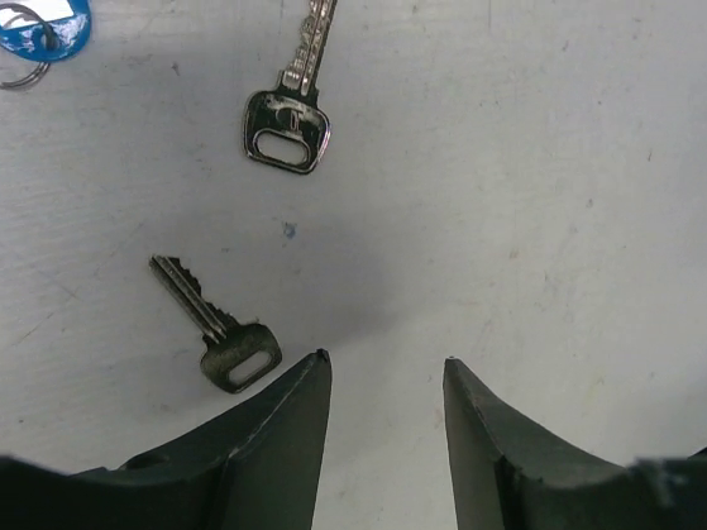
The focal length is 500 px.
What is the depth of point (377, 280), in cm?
17.7
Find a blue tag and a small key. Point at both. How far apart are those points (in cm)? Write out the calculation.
Blue tag: pixel (28, 37), depth ≈ 11.0 cm
Small key: pixel (233, 342), depth ≈ 15.9 cm
Difference in the image plane ≈ 7.7 cm
Depth difference = 15.9 − 11.0 = 4.9 cm
Total distance = √(difference in the image plane² + depth difference²) = √(7.7² + 4.9²) = 9.1 cm
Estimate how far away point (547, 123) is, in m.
0.19
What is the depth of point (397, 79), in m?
0.15
